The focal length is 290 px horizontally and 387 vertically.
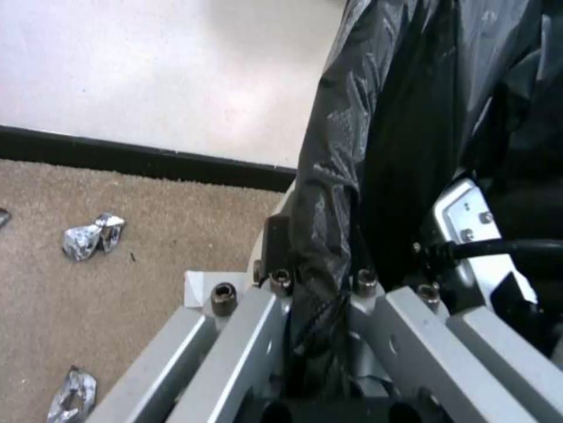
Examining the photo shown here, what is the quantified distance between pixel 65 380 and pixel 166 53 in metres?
0.38

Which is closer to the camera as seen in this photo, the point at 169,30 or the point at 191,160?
the point at 169,30

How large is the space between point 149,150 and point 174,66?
0.506 feet

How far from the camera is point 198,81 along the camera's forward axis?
0.48 m

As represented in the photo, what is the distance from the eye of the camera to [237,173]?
2.036 feet

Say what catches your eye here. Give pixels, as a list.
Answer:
- bag (363, 118)

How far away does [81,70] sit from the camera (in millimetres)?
444

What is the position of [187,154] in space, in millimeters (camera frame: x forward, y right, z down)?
(578, -190, -91)

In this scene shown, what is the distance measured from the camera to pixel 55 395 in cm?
37.7

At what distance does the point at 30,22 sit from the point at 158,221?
0.28 metres

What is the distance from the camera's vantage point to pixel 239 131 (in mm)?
559

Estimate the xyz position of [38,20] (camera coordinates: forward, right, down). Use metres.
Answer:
(0.394, -0.338, -0.202)

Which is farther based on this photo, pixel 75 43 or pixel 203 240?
pixel 203 240

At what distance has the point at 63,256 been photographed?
462mm

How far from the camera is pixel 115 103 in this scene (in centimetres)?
48.6

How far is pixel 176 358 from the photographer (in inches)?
3.01

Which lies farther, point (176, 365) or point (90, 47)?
point (90, 47)

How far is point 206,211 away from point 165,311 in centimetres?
17.4
